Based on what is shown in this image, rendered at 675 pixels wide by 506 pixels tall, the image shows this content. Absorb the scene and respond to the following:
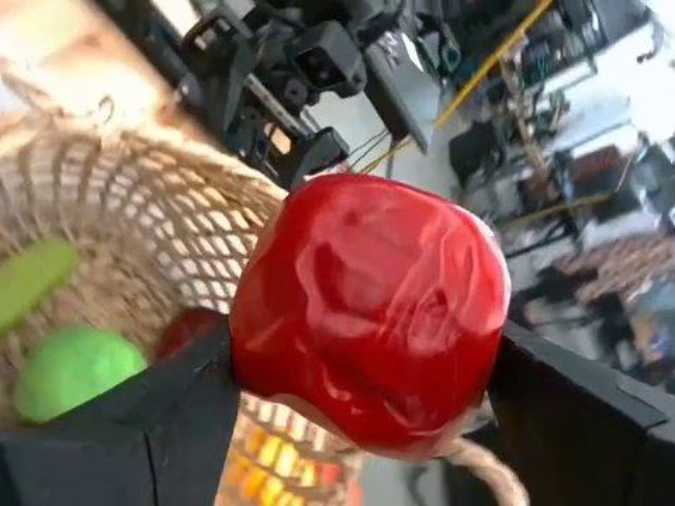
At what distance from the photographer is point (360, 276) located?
85mm

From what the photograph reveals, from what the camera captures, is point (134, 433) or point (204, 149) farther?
point (204, 149)

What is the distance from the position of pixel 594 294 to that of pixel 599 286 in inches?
3.45

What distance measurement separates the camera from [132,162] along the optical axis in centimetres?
36.0

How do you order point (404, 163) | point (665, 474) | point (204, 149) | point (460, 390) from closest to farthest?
point (665, 474) < point (460, 390) < point (204, 149) < point (404, 163)

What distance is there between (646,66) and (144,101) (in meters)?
4.956

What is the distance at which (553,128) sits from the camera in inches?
179.64

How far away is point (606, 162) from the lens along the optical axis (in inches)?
166.27

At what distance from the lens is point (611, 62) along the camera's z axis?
4.363 m

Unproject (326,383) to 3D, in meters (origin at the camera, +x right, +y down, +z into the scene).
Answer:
(-0.002, 0.024, 0.084)

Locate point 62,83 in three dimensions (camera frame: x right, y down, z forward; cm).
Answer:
(-27.7, -17.1, 45.1)

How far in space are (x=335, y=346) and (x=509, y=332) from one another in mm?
38

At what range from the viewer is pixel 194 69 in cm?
40.2

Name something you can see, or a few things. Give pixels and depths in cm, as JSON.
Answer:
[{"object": "red apple", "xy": [367, 316], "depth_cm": 8.3}]

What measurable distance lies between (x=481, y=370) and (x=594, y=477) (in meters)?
0.025

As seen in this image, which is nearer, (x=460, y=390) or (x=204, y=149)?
(x=460, y=390)

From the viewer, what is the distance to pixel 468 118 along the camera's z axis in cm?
508.7

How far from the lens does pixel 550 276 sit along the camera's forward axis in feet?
14.094
